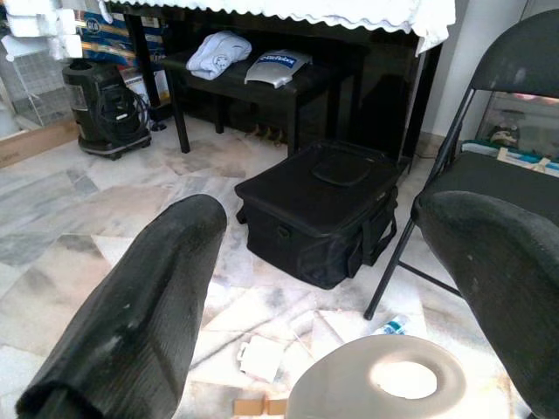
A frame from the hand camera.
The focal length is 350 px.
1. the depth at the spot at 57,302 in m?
Depth: 0.994 m.
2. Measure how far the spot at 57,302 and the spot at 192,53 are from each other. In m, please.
About 0.999 m.
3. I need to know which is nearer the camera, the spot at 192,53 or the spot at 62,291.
The spot at 62,291, it seems.
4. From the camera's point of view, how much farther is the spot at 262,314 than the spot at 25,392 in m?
That's about 0.903 m.
